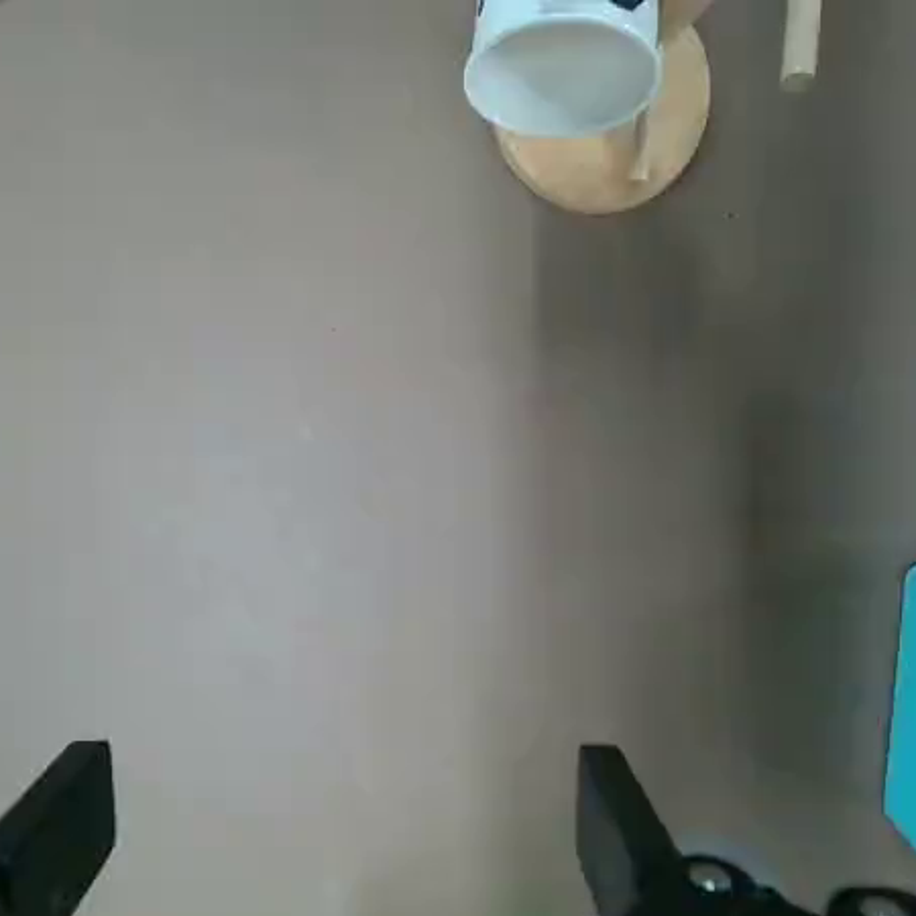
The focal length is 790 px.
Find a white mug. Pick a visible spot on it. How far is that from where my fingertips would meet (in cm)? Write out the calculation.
Where the fingertips would meet: at (350, 756), depth ≈ 15.6 cm
White mug: at (558, 66), depth ≈ 35.8 cm
Forward = object depth − fingertip depth = 35.8 − 15.6 = 20.2 cm
Right of the fingertips ≈ 8.4 cm
Down from the fingertips ≈ -24.9 cm
Total distance = √(forward² + right² + down²) = √(20.2² + 8.4² + (-24.9)²) = 33.1 cm
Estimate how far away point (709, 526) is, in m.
0.614
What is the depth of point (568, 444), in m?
0.602
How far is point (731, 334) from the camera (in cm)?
58.5
